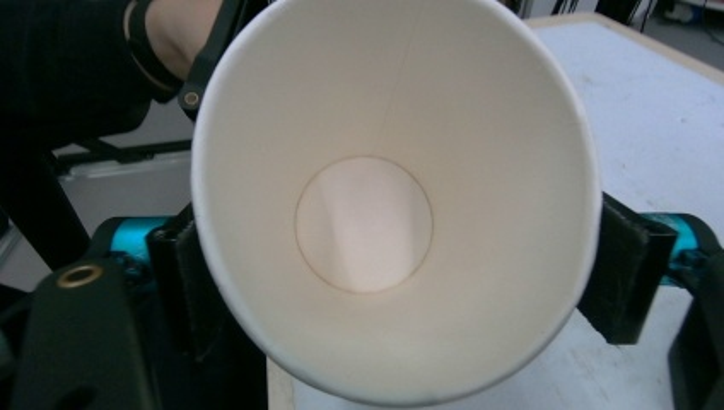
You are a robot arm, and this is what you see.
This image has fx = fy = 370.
the point at column 385, row 373 distance from viewpoint (inches) ... 3
empty white cup position in the image ... column 385, row 221
